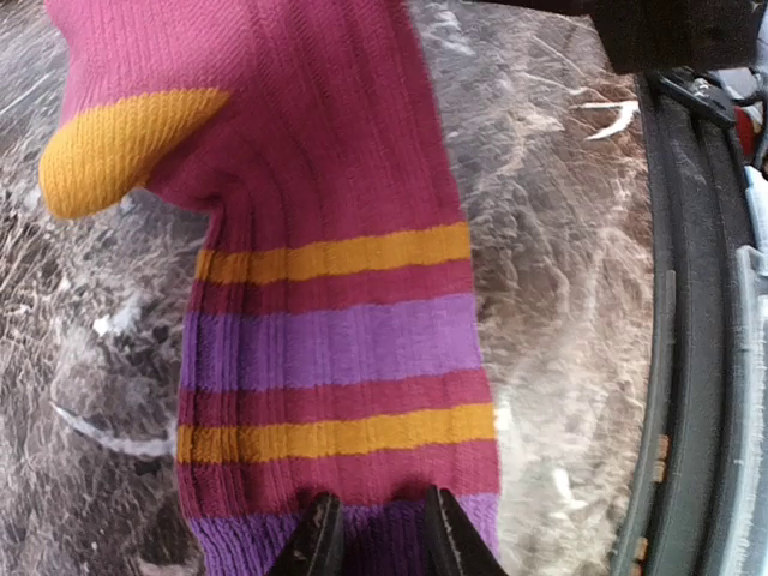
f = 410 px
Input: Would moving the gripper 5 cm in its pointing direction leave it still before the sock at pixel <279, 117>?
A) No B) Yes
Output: A)
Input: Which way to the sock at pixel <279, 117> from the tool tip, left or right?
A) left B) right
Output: A)
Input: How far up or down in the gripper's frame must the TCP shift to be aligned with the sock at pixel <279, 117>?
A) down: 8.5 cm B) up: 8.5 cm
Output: B)
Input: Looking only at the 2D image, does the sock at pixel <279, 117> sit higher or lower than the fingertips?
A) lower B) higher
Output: B)
